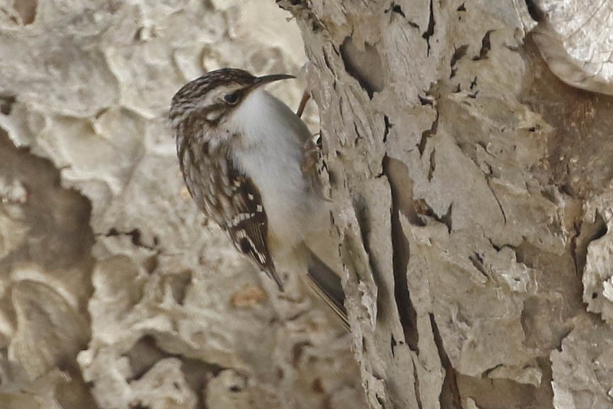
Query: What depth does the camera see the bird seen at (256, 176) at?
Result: About 41.1 cm.
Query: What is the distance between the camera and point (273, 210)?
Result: Maybe 41.8 cm.
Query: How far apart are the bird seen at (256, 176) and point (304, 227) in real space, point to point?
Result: I get 2.9 cm.
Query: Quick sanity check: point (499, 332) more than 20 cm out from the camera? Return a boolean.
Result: True
